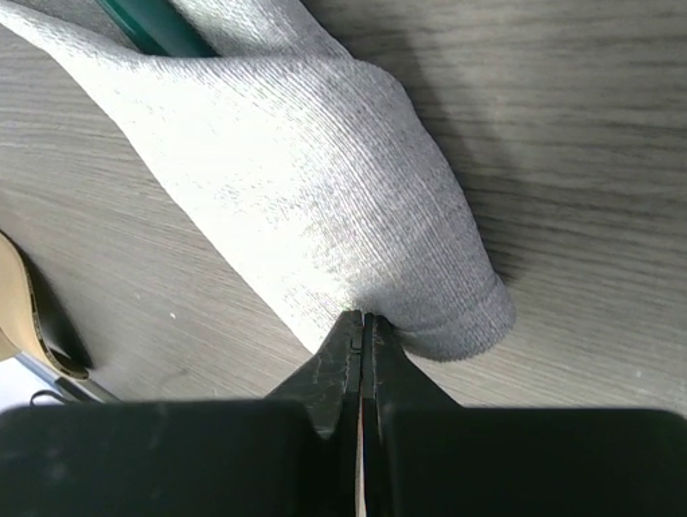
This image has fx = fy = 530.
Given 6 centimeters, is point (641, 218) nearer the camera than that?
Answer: no
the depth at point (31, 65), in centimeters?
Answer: It's roughly 23.8 centimeters from the lens.
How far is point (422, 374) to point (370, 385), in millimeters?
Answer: That's roughly 11 millimeters.
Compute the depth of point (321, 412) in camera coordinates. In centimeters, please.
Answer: I'd say 7.9 centimeters.
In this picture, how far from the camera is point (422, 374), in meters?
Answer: That's 0.096 meters.
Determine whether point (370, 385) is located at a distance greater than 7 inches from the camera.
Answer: no
